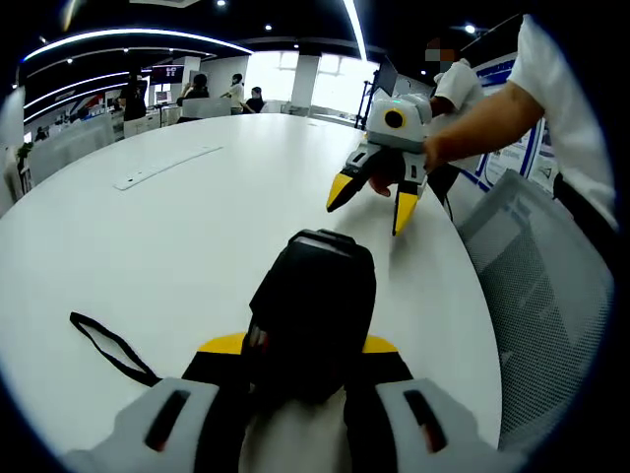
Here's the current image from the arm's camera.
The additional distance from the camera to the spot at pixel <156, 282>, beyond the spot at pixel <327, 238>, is 56 mm.
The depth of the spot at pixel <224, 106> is 1458 mm.
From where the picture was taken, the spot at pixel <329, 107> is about 4709 mm away.
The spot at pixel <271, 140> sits 599 mm from the camera.
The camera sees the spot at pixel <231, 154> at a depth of 434 mm.
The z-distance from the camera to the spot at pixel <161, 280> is 146 mm.
